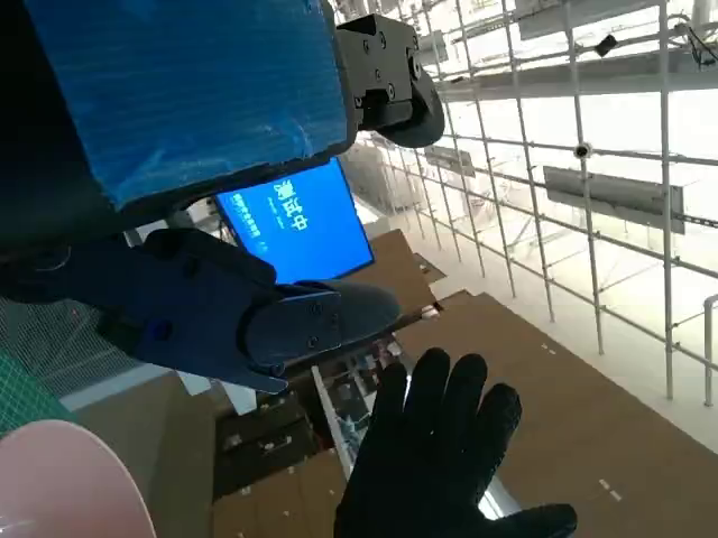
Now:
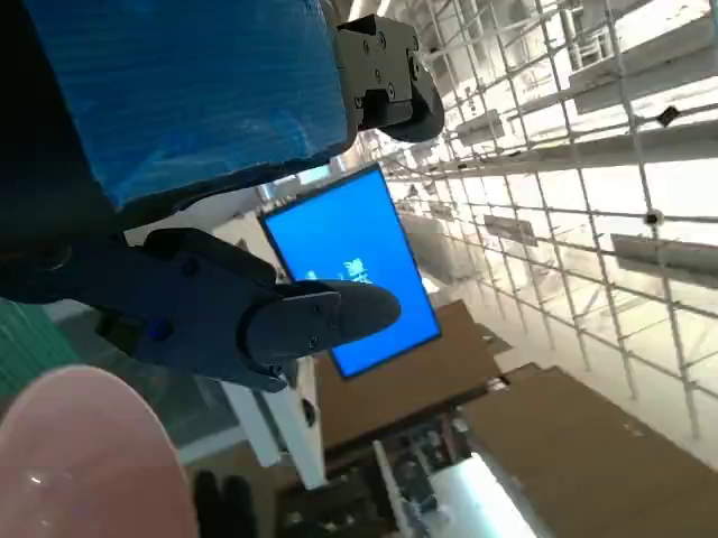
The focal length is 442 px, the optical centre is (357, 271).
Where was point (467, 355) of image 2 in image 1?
[403, 284]
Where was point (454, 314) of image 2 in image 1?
[392, 243]
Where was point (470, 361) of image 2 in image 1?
[406, 289]
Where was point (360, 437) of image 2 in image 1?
[299, 363]
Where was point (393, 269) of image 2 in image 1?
[325, 194]
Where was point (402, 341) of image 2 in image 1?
[335, 268]
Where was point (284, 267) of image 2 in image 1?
hidden
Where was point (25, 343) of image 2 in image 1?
out of view
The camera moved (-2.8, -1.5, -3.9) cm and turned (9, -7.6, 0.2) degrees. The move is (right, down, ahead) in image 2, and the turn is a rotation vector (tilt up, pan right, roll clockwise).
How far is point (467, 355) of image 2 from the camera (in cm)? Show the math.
Same point in image 1: (403, 284)
Lens distortion: small
With the camera's turn undone = (403, 284) rotated by (-9, 7.6, -0.2) degrees = (465, 355)
Disparity in x = 465 − 467 = -2 px, too small to triangulate
Depth by eye ≈ 402.7 cm
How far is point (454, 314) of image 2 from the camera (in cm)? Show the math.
Same point in image 1: (392, 243)
Lens distortion: small
With the camera's turn undone = (392, 243) rotated by (-9, 7.6, -0.2) degrees = (452, 313)
Disparity in x = 452 − 454 = -2 px, too small to triangulate
Depth by eye ≈ 414.6 cm
